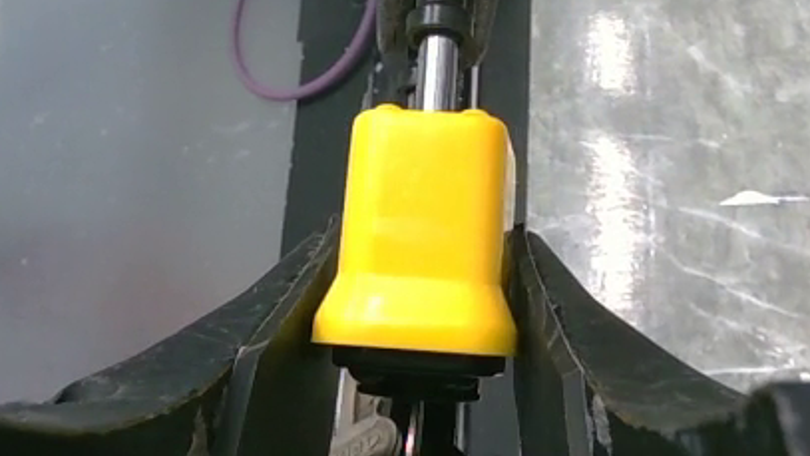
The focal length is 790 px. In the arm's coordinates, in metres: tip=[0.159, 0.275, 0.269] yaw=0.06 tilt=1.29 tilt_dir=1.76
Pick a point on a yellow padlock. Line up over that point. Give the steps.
Yellow padlock: pixel (414, 287)
Going straight down, the gripper lands at: (426, 250)
Gap right in the image ≈ 0.011 m
Gap up in the image ≈ -0.014 m
Image right, in the arm's axes = (cos(yaw), sin(yaw)) = (cos(0.06), sin(0.06)) = (0.998, 0.060)
Image up, in the arm's axes = (-sin(yaw), cos(yaw)) = (-0.060, 0.998)
Move = gap right × image right + gap up × image up = 0.011 × (0.998, 0.060) + (-0.014) × (-0.060, 0.998) = (0.012, -0.013) m
Goal = tip + move = (0.159, 0.275) + (0.012, -0.013) = (0.171, 0.262) m
Length of the move = √(0.012² + (-0.013)²) = 0.018 m
Already lined up (within 0.02 m)? 0.018 < 0.02, so yes
